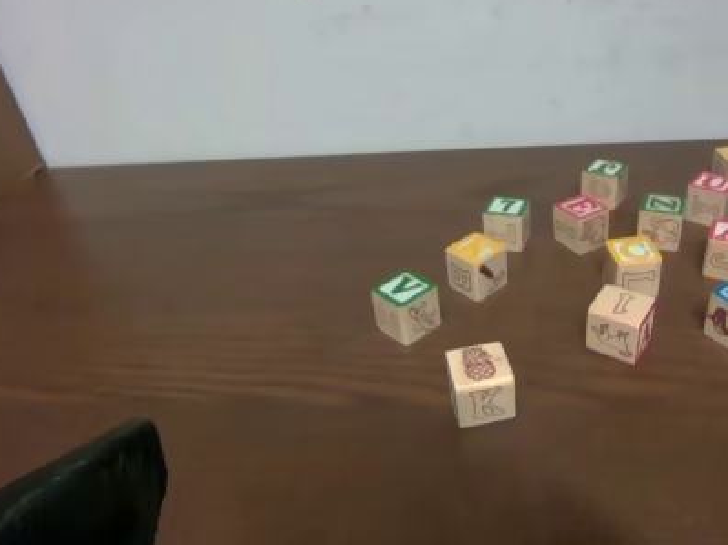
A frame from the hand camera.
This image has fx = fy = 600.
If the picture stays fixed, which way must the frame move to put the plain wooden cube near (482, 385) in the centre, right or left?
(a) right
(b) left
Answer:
a
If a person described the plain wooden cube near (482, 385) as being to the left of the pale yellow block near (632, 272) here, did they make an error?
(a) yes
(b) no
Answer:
b
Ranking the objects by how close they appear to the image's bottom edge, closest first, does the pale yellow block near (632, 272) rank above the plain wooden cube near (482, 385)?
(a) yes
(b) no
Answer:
b
